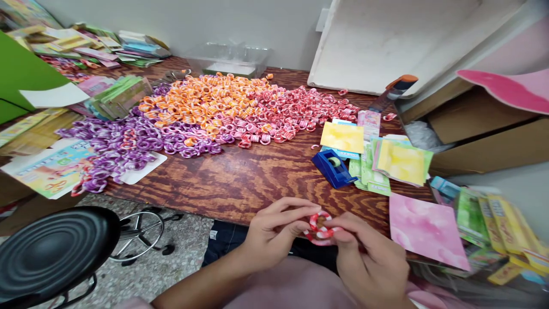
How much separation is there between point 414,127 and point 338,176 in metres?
0.530

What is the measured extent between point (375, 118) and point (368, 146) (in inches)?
10.39

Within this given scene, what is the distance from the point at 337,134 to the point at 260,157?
12.71 inches

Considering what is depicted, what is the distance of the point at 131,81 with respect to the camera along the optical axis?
529 mm

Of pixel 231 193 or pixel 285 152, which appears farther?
pixel 285 152

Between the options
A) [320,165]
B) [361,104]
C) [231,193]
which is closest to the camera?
[231,193]

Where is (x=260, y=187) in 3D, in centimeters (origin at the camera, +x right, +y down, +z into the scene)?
(-2.4, 13.1, 43.1)

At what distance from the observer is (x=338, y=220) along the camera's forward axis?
16.8 centimetres

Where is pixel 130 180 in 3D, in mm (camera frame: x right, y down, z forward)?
(-437, 101, 431)

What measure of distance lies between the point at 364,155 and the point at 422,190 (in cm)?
23.7

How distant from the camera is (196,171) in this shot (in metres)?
0.457

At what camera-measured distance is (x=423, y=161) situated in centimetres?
45.8

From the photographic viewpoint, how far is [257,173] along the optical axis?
0.461 meters

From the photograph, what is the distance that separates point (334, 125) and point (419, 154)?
0.314m

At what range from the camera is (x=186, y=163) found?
47.6 centimetres

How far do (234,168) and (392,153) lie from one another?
0.550 m

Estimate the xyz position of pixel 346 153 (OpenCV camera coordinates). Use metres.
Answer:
(0.274, -0.012, 0.478)

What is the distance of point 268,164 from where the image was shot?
48.1 centimetres

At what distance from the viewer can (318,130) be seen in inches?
23.49

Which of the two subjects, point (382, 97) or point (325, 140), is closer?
point (325, 140)

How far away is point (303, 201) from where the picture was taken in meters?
0.202

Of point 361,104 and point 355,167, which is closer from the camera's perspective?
point 355,167

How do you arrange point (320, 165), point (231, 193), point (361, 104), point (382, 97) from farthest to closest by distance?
point (361, 104), point (382, 97), point (320, 165), point (231, 193)
